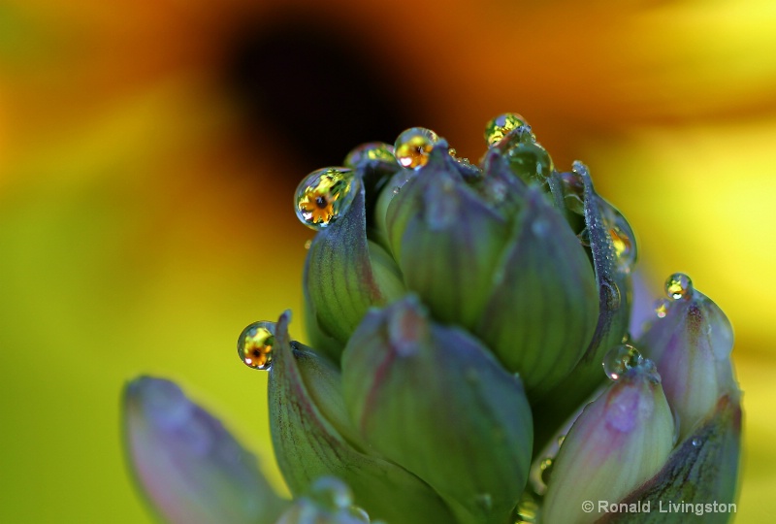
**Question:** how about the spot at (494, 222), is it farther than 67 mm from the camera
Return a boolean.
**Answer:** False

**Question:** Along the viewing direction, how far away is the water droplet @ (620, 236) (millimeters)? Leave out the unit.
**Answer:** 56

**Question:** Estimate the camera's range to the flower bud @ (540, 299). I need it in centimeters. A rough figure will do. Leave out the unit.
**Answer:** 5

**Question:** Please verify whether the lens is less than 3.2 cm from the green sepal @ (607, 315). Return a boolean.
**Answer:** False

